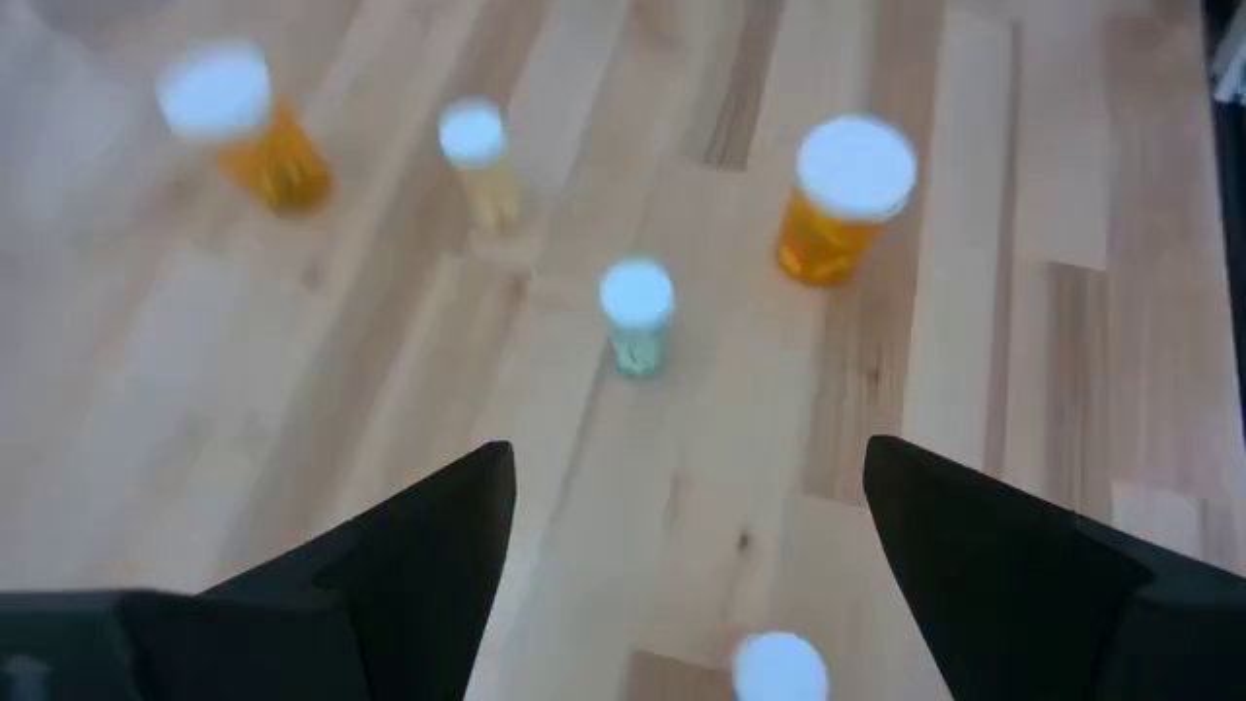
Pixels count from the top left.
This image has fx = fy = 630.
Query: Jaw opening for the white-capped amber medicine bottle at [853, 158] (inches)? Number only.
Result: 1.5
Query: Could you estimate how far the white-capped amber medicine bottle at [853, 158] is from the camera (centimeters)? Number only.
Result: 24.3
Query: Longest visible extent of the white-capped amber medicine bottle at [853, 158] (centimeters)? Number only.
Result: 7.4
